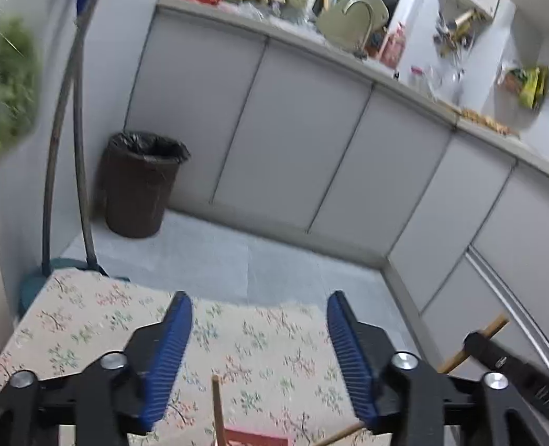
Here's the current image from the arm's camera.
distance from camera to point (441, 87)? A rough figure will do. Approximately 145 cm
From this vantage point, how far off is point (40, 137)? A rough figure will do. Approximately 52 cm
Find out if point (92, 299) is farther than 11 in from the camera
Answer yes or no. Yes
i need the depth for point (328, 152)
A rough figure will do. Approximately 117 cm
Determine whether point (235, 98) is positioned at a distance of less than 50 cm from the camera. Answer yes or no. No
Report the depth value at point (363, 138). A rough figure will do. Approximately 115 cm
